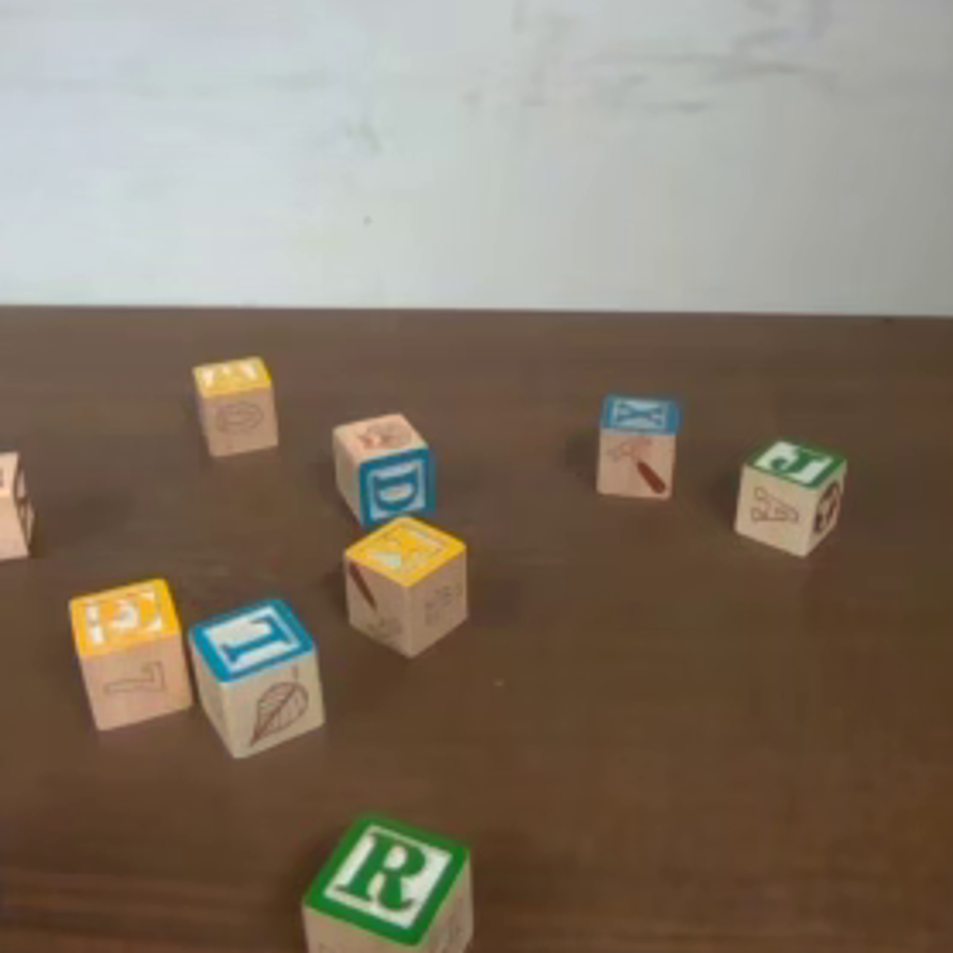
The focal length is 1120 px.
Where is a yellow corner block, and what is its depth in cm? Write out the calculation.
Location: (118, 618)
Endpoints: (72, 630), (172, 605)
Size in the image = √((172 - 72)² + (630 - 605)²) = 103 px
Actual size ≈ 3.0 cm
Depth = focal length × actual size / size in the image = 1120 × 3.0 / 103 = 32.6 cm
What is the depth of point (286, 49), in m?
0.559
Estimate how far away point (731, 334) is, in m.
0.602
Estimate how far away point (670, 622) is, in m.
0.388
